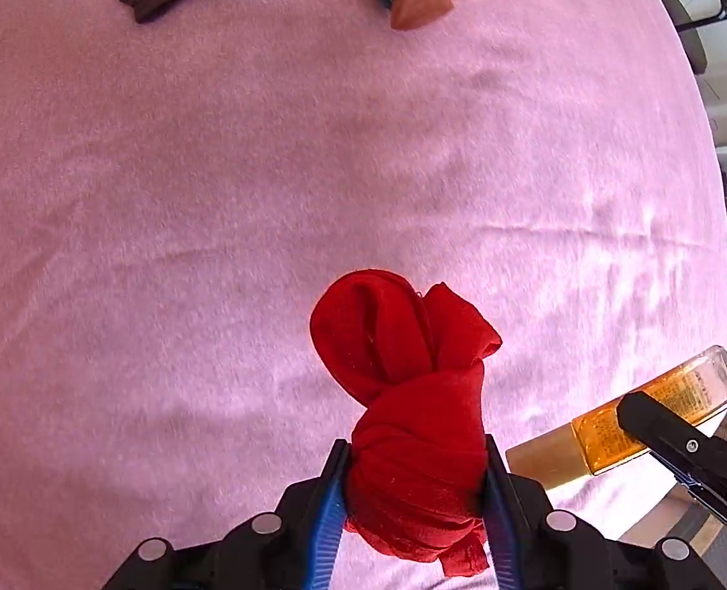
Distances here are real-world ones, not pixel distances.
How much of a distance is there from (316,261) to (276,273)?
0.022 m

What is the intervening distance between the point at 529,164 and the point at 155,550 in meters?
0.298

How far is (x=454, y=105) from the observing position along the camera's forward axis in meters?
0.240

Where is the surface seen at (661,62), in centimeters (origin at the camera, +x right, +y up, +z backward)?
(39.4, 35.5, -36.1)

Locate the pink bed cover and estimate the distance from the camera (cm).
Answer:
(155, 213), 17.9 cm

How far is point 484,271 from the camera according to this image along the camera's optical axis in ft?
0.799

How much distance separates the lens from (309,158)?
207 mm

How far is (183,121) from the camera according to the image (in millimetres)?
183

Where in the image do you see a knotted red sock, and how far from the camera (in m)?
(411, 410), 0.092 m

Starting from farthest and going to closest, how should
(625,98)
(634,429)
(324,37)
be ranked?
(625,98) > (324,37) > (634,429)

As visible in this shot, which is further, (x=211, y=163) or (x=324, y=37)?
(x=324, y=37)

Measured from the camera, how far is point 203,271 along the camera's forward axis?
18.7 centimetres

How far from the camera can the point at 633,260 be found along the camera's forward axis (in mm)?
303

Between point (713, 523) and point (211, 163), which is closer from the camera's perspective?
point (211, 163)

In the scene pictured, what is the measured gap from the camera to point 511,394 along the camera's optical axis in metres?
0.250

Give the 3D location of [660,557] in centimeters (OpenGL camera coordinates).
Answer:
(5.7, -4.9, -4.7)

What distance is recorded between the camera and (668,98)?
356mm

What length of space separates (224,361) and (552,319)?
223 millimetres
